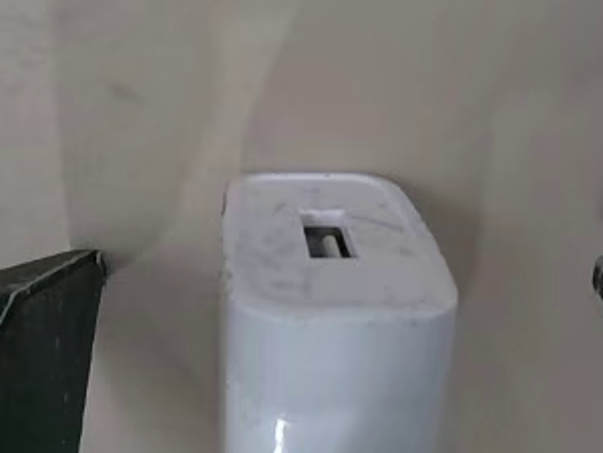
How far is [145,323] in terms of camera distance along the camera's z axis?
0.114 m

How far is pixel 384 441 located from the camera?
0.269ft

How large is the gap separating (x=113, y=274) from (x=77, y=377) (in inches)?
0.90

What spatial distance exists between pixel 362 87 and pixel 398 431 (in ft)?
0.149

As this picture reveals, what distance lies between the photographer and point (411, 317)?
84 millimetres

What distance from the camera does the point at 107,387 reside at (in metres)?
0.116

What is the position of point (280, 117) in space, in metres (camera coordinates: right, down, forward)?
(-0.003, -0.014, 0.105)

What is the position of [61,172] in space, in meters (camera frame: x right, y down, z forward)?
(-0.032, -0.007, 0.105)

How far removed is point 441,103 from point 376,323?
3.7 cm

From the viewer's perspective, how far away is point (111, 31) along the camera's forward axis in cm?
9.9

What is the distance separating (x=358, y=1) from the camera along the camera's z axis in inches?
3.97

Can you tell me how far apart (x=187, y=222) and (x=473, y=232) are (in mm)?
40

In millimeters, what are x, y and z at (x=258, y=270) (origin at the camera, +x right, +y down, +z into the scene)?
(-4, 5, 82)

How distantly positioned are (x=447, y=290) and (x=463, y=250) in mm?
28

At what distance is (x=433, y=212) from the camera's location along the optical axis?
0.367 ft

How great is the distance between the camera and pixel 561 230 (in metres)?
0.115

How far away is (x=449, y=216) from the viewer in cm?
11.2

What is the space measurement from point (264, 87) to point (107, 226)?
0.029 m

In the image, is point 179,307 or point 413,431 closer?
point 413,431
